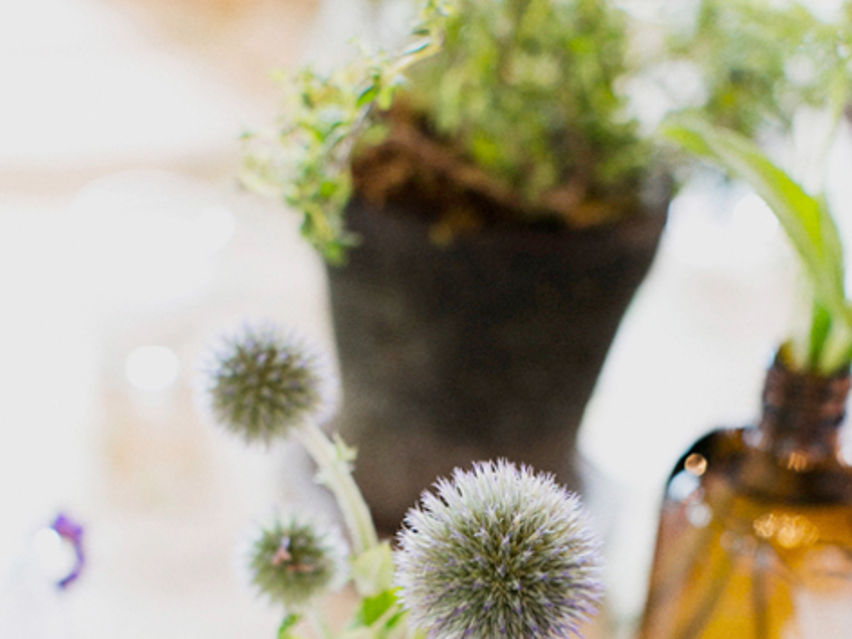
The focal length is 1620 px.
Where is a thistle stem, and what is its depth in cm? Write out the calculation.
Pixel: (340, 484)
Edges: (307, 419), (370, 547)
Size in pixels = √((370 - 307)² + (547 - 419)²) = 143 px
Physical size ≈ 3.2 cm
Depth = focal length × physical size / size in pixels = 1620 × 3.2 / 143 = 36.3 cm
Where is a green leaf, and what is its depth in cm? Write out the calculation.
Pixel: (778, 199)
Edges: (697, 120), (843, 316)
Size in pixels = √((843 - 697)² + (316 - 120)²) = 244 px
Physical size ≈ 6.0 cm
Depth = focal length × physical size / size in pixels = 1620 × 6.0 / 244 = 39.8 cm
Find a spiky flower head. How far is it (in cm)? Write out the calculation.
Pixel: (499, 564)
Edges: (410, 511), (585, 618)
Size in pixels = √((585 - 410)² + (618 - 511)²) = 205 px
Physical size ≈ 3.9 cm
Depth = focal length × physical size / size in pixels = 1620 × 3.9 / 205 = 30.8 cm
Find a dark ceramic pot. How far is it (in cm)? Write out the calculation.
Pixel: (473, 343)
Edges: (340, 430), (665, 217)
Size in pixels = √((665 - 340)² + (430 - 217)²) = 389 px
Physical size ≈ 13.3 cm
Depth = focal length × physical size / size in pixels = 1620 × 13.3 / 389 = 55.4 cm
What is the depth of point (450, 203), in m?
0.548
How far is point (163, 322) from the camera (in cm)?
65.0
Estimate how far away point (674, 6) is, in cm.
56.0
